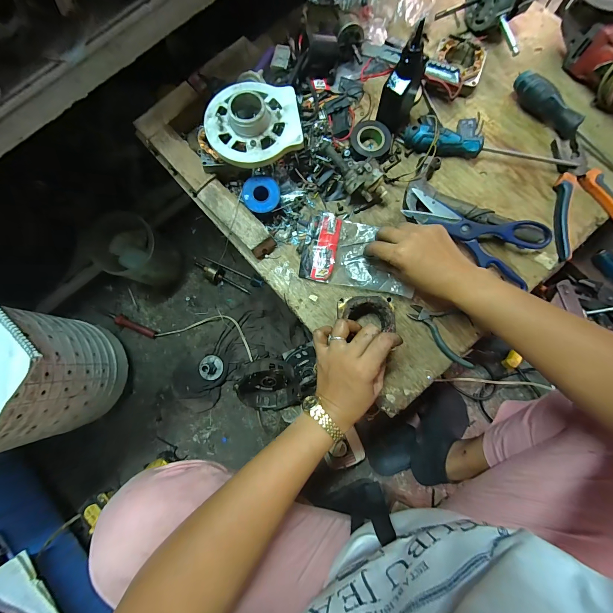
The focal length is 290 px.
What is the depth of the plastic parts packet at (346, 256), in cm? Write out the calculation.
Edge pixels: (299, 271), (413, 293)
Real span ~ 17.1 cm
Span in the image = sqrt((413 - 299)**2 + (293 - 271)**2) = 116 px
Depth = focal length * real span / span in the image = 290 * 17.1 / 116 = 42.8 cm
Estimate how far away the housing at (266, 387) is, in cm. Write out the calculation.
Edge pixels: (234, 386), (299, 386)
Real span ~ 9.7 cm
Span in the image = 299 - 234 = 65 px
Depth = focal length * real span / span in the image = 290 * 9.7 / 65 = 43.3 cm
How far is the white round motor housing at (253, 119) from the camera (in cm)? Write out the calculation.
Edge pixels: (202, 123), (301, 124)
Real span ~ 13.2 cm
Span in the image = sqrt((301 - 202)**2 + (124 - 123)**2) = 99 px
Depth = focal length * real span / span in the image = 290 * 13.2 / 99 = 38.7 cm
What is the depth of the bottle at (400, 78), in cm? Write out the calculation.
Edge pixels: (424, 19), (388, 128)
Real span ~ 16.1 cm
Span in the image = sqrt((424 - 388)**2 + (128 - 19)**2) = 115 px
Depth = focal length * real span / span in the image = 290 * 16.1 / 115 = 40.6 cm
